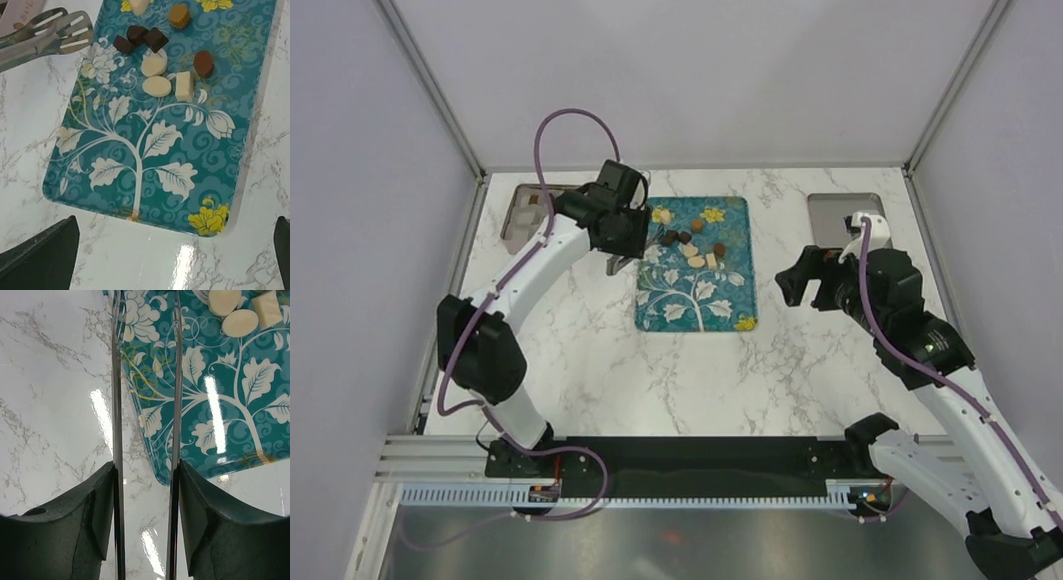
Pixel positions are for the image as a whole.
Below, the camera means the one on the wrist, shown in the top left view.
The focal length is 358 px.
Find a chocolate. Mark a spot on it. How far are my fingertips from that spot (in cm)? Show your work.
Where the fingertips would meet: at (174, 227), depth ≈ 14.9 cm
Chocolate: at (157, 63), depth ≈ 47.4 cm
Ahead = object depth - fingertip depth = 47.4 - 14.9 = 32.5 cm
Right of the fingertips ≈ -2.7 cm
Down from the fingertips ≈ -17.3 cm
Straight-line distance = sqrt(ahead^2 + right^2 + down^2) = sqrt(32.5^2 + (-2.7)^2 + (-17.3)^2) = 36.9 cm
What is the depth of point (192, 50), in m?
0.48
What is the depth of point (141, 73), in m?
0.50
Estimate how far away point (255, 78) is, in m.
0.44
